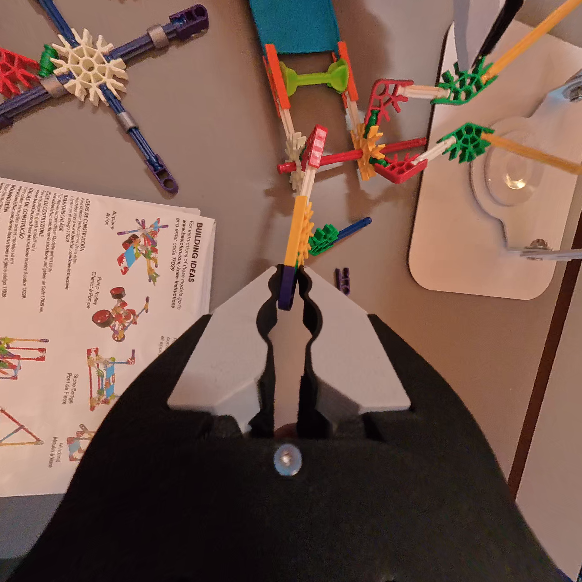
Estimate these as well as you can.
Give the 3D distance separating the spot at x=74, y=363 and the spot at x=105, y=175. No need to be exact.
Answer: about 12 centimeters
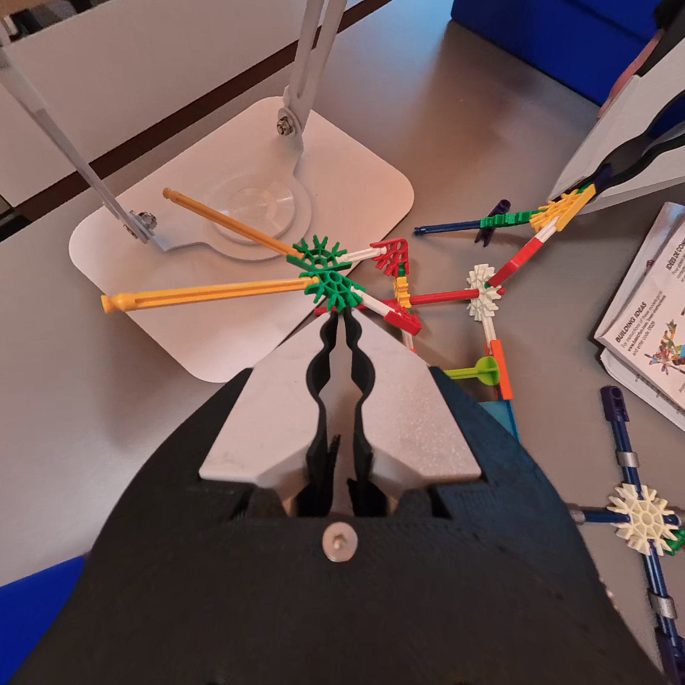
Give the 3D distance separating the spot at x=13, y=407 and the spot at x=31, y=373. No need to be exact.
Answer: about 2 centimeters
